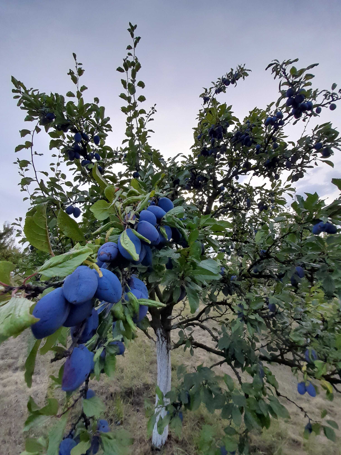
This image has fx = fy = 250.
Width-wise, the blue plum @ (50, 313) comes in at 1.0 inches.
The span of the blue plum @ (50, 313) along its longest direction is 1.7 inches.
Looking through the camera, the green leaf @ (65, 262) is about 8.1 inches away.
